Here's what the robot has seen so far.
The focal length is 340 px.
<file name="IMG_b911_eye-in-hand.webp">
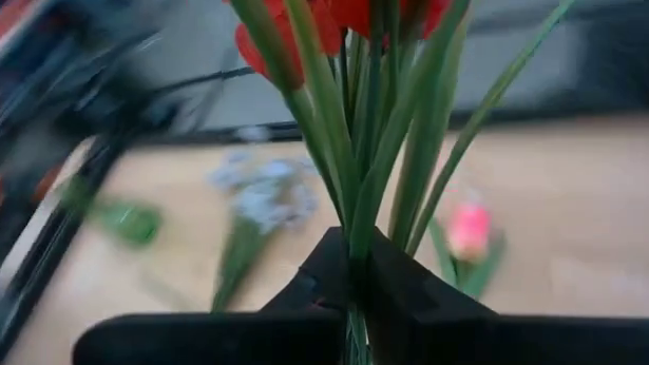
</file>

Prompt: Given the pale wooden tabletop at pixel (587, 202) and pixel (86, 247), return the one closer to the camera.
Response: That's the pale wooden tabletop at pixel (587, 202).

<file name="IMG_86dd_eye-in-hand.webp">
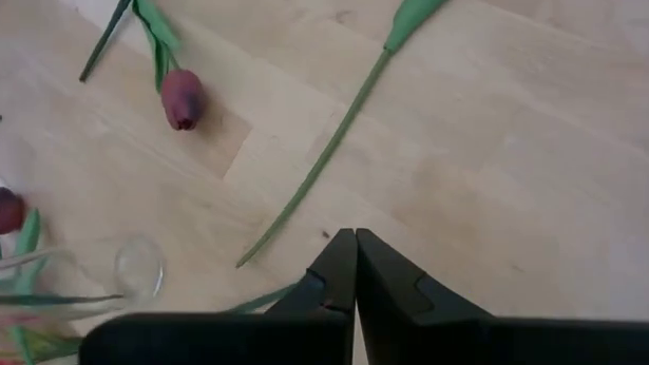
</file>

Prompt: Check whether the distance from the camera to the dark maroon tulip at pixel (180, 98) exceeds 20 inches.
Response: no

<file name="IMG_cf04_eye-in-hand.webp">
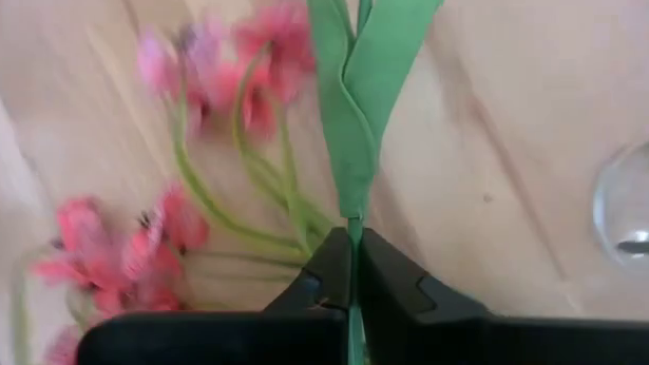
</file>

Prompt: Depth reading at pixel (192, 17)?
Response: 5.7 inches or so.

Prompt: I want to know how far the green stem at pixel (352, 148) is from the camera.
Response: Roughly 4.6 inches.

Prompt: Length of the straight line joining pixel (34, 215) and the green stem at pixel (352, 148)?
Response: Estimated: 5.5 inches.

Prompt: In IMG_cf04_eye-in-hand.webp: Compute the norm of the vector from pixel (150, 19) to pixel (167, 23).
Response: Best guess: 0.3 inches.

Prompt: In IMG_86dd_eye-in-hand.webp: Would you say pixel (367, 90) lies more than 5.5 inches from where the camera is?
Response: yes

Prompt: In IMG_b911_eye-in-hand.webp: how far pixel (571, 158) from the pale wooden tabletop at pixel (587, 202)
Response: I get 1.7 inches.

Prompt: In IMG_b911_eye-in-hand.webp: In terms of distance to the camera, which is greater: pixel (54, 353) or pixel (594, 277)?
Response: The more distant is pixel (54, 353).

